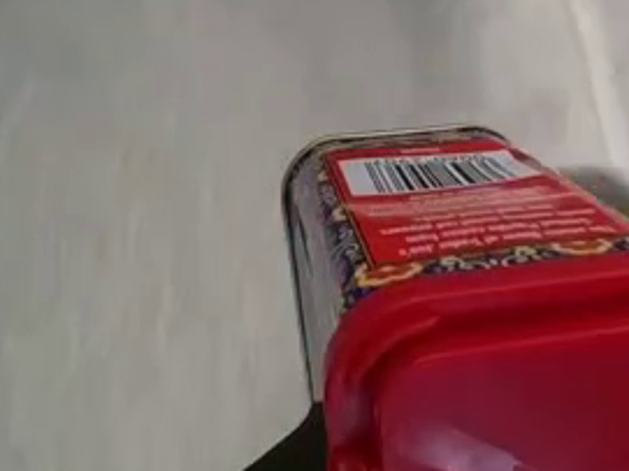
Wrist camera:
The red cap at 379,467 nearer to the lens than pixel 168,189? Yes.
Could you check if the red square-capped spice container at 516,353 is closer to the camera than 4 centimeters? No.
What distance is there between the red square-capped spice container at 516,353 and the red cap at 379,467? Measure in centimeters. Around 1.8 centimeters.
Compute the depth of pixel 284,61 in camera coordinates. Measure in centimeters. Around 47.0 centimeters.
